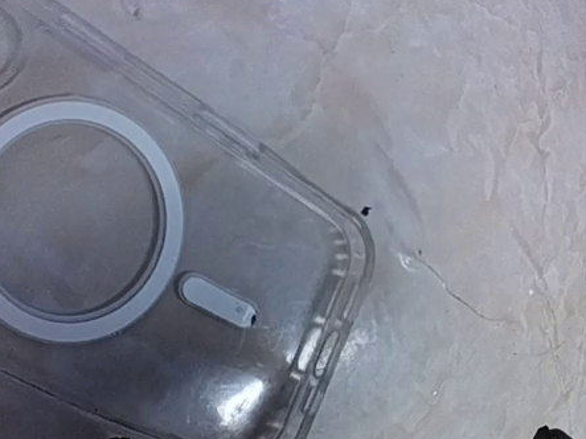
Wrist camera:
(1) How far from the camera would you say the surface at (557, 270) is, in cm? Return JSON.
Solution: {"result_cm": 19.9}
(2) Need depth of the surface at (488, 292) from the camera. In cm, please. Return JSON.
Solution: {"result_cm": 16.9}
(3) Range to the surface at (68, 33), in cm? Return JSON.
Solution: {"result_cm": 10.2}
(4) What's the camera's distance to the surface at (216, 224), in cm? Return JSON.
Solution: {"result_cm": 11.8}
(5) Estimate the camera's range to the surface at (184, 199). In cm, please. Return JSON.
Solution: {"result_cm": 11.5}
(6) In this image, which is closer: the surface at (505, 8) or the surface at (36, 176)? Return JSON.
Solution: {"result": "surface at (36, 176)"}
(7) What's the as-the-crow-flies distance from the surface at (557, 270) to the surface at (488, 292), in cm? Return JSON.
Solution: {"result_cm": 5.9}
